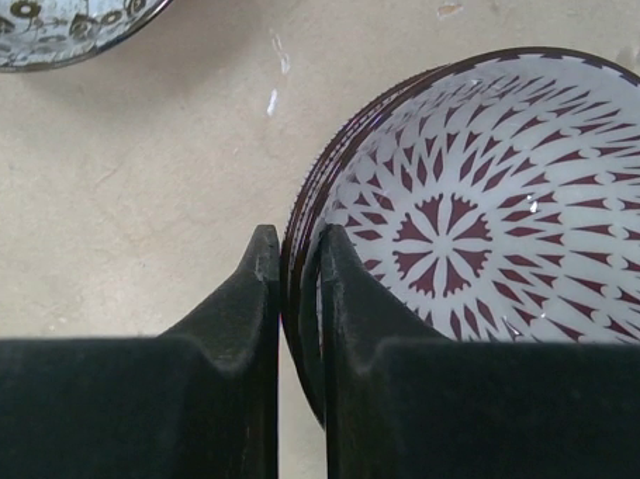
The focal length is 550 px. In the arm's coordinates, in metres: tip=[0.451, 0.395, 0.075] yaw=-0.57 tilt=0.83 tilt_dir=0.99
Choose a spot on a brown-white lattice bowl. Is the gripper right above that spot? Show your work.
Brown-white lattice bowl: at (526, 193)
Spot straight below the gripper: (302, 209)
Gap right in the picture ≈ 0.069 m
Gap up in the picture ≈ 0.010 m
Picture right, in the arm's axes = (cos(yaw), sin(yaw)) = (cos(-0.57), sin(-0.57)) = (0.842, -0.540)
Picture up, in the arm's axes = (-sin(yaw), cos(yaw)) = (0.540, 0.842)
Move = gap right * picture right + gap up * picture up = 0.069 * (0.842, -0.540) + 0.010 * (0.540, 0.842) = (0.063, -0.029) m
Goal = tip + move = (0.451, 0.395) + (0.063, -0.029) = (0.514, 0.366) m
Length of the move = sqrt(0.063^2 + (-0.029)^2) = 0.069 m
Lined up (within 0.02 m)? 0.069 >= 0.02, so no
